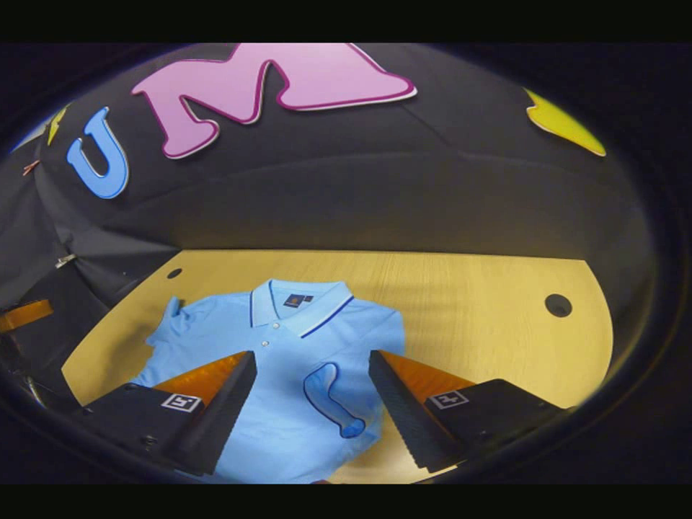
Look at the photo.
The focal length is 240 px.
does the spot at x=127, y=225 sit closer to the lens than the spot at x=366, y=300 does
A. No
B. Yes
A
I want to know how far the spot at x=224, y=277 is from the camera.
A. 489mm
B. 324mm
A
How far away from the viewer does the spot at x=149, y=396 sit?
A. 77mm
B. 119mm
C. 32mm
D. 49mm
D
What's the range from the camera to the spot at x=259, y=250?
A. 1162mm
B. 1664mm
C. 566mm
D. 811mm
C
So is the spot at x=298, y=318 further from the camera than 200mm, would you say?
A. Yes
B. No
A
The spot at x=157, y=308 — depth?
A. 763mm
B. 233mm
C. 129mm
D. 422mm
D
